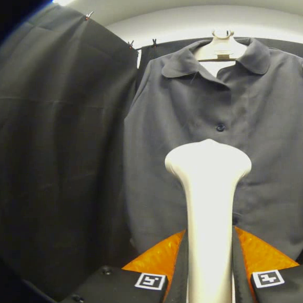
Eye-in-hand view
How much distance lies between the shirt at pixel [272, 125] and the point at [302, 220], point to point (cm)? Answer in a sentence.
Answer:
The direct distance between the shirt at pixel [272, 125] and the point at [302, 220] works out to 21.2 cm.
How much distance lies between the point at [194, 75] and the point at [288, 153], point to point (cm)? Answer in a sentence.
Answer:
The direct distance between the point at [194, 75] and the point at [288, 153] works out to 26.0 cm.
How much distance lies between the point at [301, 109] and the steamer at pixel [209, 215], point to point (cm)? Answer in a sentence.
Answer:
The direct distance between the point at [301, 109] and the steamer at pixel [209, 215] works out to 29.4 cm.
How much distance lies between the point at [150, 144] and the point at [189, 98], point to point (cm)? Answer in a sentence.
Answer:
The direct distance between the point at [150, 144] and the point at [189, 98] works out to 13.2 cm.
Estimate the distance between the camera and the point at [150, 144]. In cm, please. Answer in a sentence.
Answer:
The point at [150, 144] appears at a camera distance of 34.6 cm.
Compute the depth of the shirt at pixel [272, 125] in camera coordinates. In cm, please. Answer in a sentence.
Answer:
Looking through the camera, the shirt at pixel [272, 125] is about 24.6 cm away.
What distance is the point at [302, 220] from the camera at (cm)? Answer in a sentence.
Answer:
From where the picture was taken, the point at [302, 220] is about 19.1 cm away.
